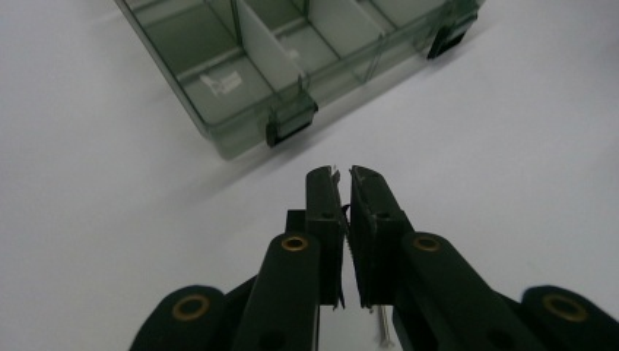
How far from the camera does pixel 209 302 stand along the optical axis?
61 millimetres

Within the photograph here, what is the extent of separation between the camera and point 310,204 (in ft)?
0.297

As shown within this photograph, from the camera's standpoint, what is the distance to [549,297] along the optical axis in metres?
0.061

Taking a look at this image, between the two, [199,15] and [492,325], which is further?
[199,15]

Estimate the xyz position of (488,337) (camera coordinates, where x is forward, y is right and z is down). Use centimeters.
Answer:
(5.0, 2.9, 2.6)

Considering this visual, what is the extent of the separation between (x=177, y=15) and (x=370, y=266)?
278mm

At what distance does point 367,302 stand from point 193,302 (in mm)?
45

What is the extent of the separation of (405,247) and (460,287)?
0.050 feet

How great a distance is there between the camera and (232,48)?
0.928 ft

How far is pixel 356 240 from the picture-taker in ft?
0.309

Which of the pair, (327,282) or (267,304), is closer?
(267,304)

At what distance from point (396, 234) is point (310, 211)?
0.077 feet

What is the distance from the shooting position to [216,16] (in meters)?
0.276

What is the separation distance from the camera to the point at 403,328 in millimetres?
71

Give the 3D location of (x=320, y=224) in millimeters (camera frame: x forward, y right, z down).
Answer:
(83, 3, 13)

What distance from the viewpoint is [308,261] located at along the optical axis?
70 mm

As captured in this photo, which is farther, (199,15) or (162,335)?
(199,15)

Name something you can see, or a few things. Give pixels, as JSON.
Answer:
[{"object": "small screw", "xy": [337, 174]}, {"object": "latch", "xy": [292, 125]}]
